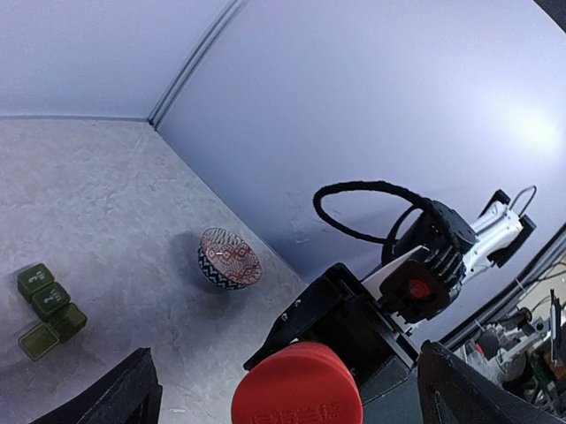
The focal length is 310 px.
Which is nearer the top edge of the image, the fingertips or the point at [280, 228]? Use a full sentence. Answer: The point at [280, 228] is closer to the top edge than the fingertips.
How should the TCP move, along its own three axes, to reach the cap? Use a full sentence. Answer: The three-part move needed to put the fingertips on the cap is 0.3 centimeters right, 1.7 centimeters down and 0.3 centimeters forward.
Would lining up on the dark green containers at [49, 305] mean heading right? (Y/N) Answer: N.
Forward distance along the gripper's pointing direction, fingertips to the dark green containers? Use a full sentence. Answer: The dark green containers lie ahead of the gripper tips, along the gripper axis, by 12.0 centimeters.
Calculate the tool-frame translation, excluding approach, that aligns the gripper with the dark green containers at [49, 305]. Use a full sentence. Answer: The alignment correction needed for the dark green containers at [49, 305] in the gripper frame is 24.3 centimeters left and 10.8 centimeters down.
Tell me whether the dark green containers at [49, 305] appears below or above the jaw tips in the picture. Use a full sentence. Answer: In the picture, the dark green containers at [49, 305] is above the jaw tips.
